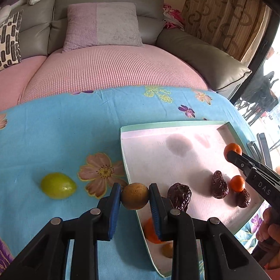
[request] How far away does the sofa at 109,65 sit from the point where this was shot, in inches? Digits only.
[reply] 15.2
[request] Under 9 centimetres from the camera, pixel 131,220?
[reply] no
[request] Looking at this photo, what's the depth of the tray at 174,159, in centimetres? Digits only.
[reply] 22.7
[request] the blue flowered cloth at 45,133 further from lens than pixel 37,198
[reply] yes
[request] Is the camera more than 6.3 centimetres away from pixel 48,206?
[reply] yes
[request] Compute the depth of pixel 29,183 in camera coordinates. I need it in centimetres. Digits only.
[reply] 14.8
